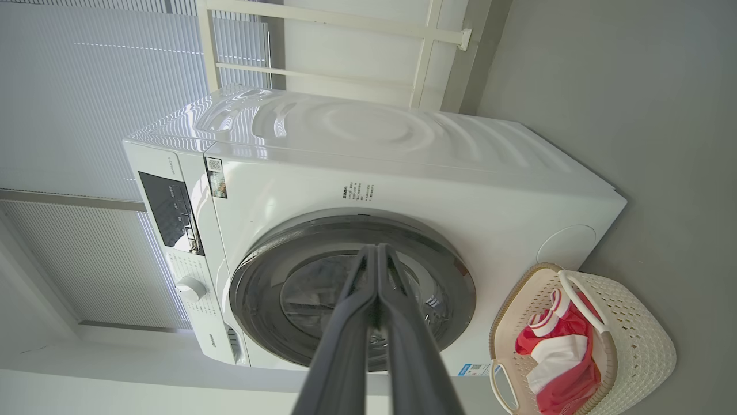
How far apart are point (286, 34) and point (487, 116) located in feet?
2.866

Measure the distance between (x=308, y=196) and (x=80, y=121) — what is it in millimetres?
1575

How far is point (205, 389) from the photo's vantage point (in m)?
1.795

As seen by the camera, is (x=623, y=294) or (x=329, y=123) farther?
(x=329, y=123)

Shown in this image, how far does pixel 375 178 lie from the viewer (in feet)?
1.437

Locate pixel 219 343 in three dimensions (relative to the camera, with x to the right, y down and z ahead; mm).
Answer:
(-366, 281, 695)

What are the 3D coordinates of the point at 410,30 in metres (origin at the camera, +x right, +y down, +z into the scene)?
(0.172, -0.794, 1.104)

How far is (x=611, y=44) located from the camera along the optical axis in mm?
540

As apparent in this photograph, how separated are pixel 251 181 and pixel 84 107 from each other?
1.473 metres

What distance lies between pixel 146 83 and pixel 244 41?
1.616 ft

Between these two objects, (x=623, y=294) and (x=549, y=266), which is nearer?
(x=623, y=294)

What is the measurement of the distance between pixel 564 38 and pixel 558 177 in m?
0.463

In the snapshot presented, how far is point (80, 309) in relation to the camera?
77.88 inches

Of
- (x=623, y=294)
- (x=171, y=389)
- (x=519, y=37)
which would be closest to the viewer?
(x=623, y=294)

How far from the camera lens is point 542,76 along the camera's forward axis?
0.762 metres

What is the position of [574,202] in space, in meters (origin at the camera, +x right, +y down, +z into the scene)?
(0.343, -0.047, 0.459)

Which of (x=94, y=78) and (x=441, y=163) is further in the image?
(x=94, y=78)

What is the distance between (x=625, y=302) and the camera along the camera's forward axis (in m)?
0.397

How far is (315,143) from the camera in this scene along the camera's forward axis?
500mm

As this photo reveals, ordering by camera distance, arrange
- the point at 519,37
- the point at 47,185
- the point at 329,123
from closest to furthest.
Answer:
1. the point at 329,123
2. the point at 519,37
3. the point at 47,185

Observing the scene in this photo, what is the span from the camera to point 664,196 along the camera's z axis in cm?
42.9

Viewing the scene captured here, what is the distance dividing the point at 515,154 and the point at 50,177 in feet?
7.094

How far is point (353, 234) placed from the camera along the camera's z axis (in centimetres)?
45.0
